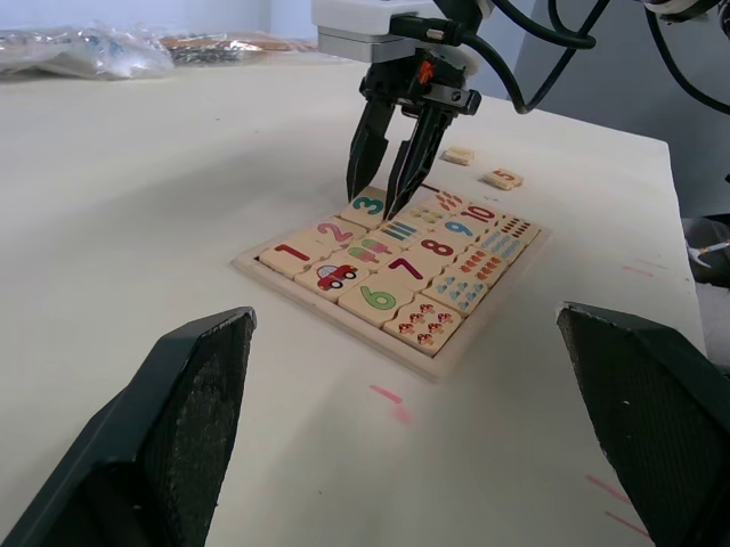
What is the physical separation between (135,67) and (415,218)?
1.313ft

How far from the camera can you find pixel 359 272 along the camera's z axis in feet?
0.81

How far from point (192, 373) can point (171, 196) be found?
0.817 feet

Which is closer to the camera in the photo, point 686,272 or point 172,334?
point 172,334

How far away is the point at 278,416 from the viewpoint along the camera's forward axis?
0.543 feet

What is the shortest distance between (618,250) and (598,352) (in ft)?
0.97

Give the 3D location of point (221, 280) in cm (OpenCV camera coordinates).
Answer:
(-7.1, 0.3, 22.6)

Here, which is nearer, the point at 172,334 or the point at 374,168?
the point at 172,334

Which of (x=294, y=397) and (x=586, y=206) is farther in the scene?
(x=586, y=206)

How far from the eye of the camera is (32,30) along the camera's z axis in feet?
1.48

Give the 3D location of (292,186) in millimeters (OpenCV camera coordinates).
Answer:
(-52, -66, 333)

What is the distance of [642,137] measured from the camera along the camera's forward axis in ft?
2.23

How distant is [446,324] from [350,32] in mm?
149

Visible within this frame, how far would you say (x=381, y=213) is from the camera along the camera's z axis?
31.2 cm

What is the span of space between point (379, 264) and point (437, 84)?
110 mm

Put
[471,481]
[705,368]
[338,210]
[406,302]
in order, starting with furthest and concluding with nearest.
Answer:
[338,210] → [406,302] → [471,481] → [705,368]

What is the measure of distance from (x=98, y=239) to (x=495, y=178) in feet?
1.07

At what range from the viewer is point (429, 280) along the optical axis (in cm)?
25.4

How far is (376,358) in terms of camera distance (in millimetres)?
199

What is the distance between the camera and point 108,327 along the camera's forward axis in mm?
186

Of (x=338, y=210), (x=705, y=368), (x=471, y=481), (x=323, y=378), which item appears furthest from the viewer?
(x=338, y=210)

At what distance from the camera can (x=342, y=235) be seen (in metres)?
0.28

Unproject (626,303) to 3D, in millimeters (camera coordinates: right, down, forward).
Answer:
(163, 17, 276)
